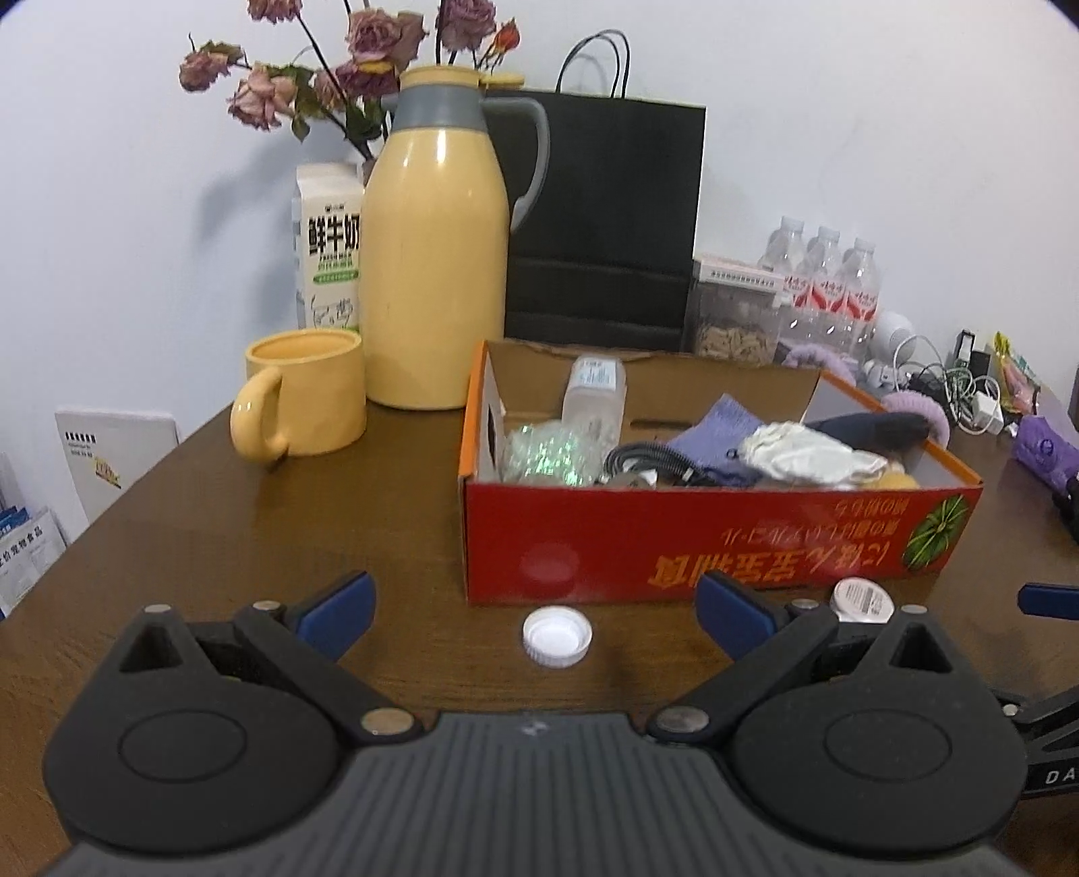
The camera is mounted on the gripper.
Operator: distance camera the yellow thermos jug
Robot: about 14.7 inches
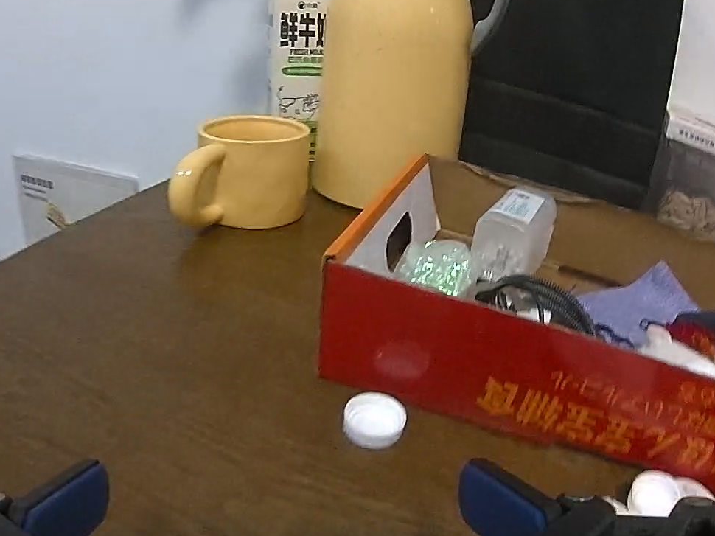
Operator: distance camera the red box
Robot: about 9.7 inches
